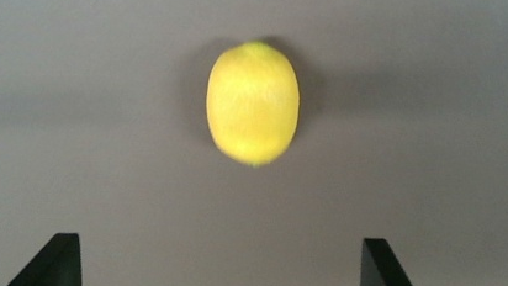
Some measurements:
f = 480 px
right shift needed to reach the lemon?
yes
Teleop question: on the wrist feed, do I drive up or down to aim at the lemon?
up
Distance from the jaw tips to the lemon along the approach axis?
5.3 inches
